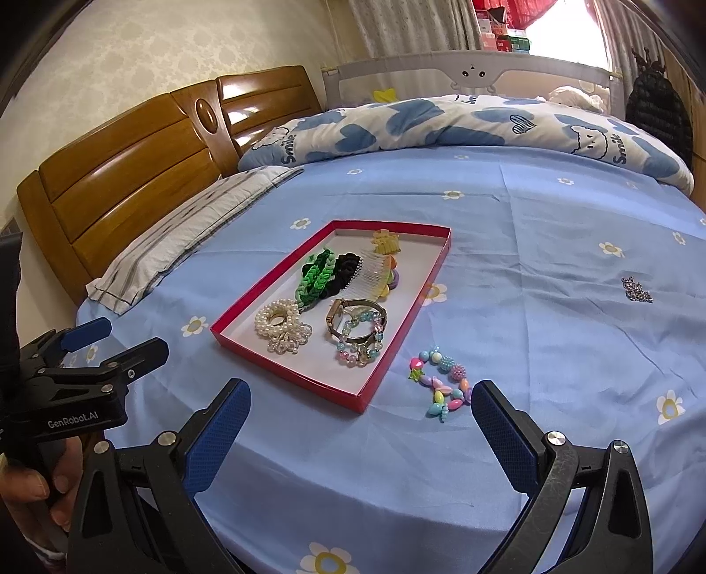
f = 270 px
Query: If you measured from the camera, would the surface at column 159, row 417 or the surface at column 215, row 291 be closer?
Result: surface at column 159, row 417
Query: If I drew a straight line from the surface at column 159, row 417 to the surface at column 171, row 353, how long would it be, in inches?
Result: 3.9
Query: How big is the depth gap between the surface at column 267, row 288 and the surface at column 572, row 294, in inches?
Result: 4.3
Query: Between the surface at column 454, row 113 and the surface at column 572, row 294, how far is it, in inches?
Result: 31.3
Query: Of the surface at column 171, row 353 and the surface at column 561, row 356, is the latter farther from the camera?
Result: nope
